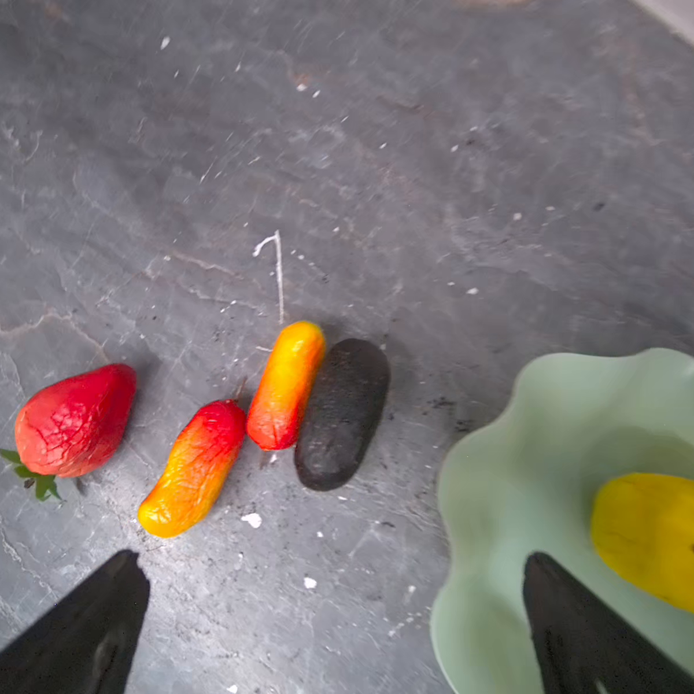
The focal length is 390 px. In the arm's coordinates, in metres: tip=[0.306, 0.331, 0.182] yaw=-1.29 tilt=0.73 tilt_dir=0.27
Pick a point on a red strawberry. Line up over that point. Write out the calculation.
Red strawberry: pixel (71, 423)
Where the gripper would land: (345, 501)
Error right in the picture ≈ -0.161 m
Error up in the picture ≈ 0.043 m
Picture right, in the arm's axes = (cos(yaw), sin(yaw)) = (cos(-1.29), sin(-1.29)) = (0.277, -0.961)
Picture up, in the arm's axes = (-sin(yaw), cos(yaw)) = (0.961, 0.277)
Move = error right * picture right + error up * picture up = -0.161 * (0.277, -0.961) + 0.043 * (0.961, 0.277) = (-0.003, 0.167) m
Goal = tip + move = (0.306, 0.331) + (-0.003, 0.167) = (0.303, 0.498) m
Length of the move = sqrt((-0.003)^2 + 0.167^2) = 0.167 m
Lined up already (within 0.02 m)? 0.167 >= 0.02, so no
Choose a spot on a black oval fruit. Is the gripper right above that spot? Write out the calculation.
Black oval fruit: pixel (353, 379)
Where the gripper would land: (345, 501)
Error right in the picture ≈ 0.003 m
Error up in the picture ≈ 0.069 m
Picture right, in the arm's axes = (cos(yaw), sin(yaw)) = (cos(-1.29), sin(-1.29)) = (0.277, -0.961)
Picture up, in the arm's axes = (-sin(yaw), cos(yaw)) = (0.961, 0.277)
Move = error right * picture right + error up * picture up = 0.003 * (0.277, -0.961) + 0.069 * (0.961, 0.277) = (0.067, 0.016) m
Goal = tip + move = (0.306, 0.331) + (0.067, 0.016) = (0.373, 0.347) m
Length of the move = sqrt(0.067^2 + 0.016^2) = 0.069 m
Lined up (within 0.02 m)? 0.069 >= 0.02, so no
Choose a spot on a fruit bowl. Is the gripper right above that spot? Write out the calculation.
Fruit bowl: pixel (599, 417)
Where the gripper would land: (345, 501)
Error right in the picture ≈ 0.155 m
Error up in the picture ≈ 0.049 m
Picture right, in the arm's axes = (cos(yaw), sin(yaw)) = (cos(-1.29), sin(-1.29)) = (0.277, -0.961)
Picture up, in the arm's axes = (-sin(yaw), cos(yaw)) = (0.961, 0.277)
Move = error right * picture right + error up * picture up = 0.155 * (0.277, -0.961) + 0.049 * (0.961, 0.277) = (0.090, -0.135) m
Goal = tip + move = (0.306, 0.331) + (0.090, -0.135) = (0.396, 0.196) m
Length of the move = sqrt(0.090^2 + (-0.135)^2) = 0.162 m
Lined up (within 0.02 m)? 0.162 >= 0.02, so no
